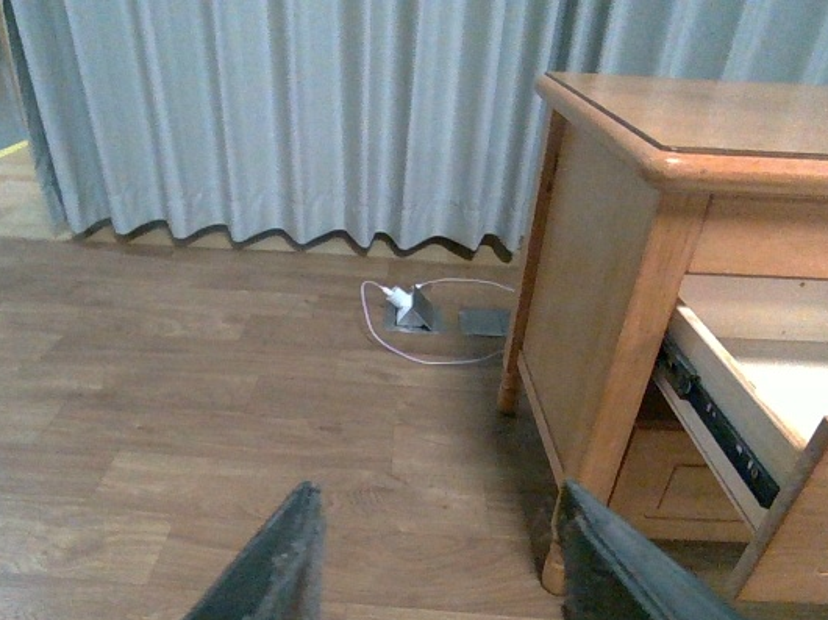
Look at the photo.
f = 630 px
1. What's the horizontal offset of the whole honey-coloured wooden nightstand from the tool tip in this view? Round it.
0.24 m right
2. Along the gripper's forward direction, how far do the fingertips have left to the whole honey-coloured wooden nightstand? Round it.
0.38 m
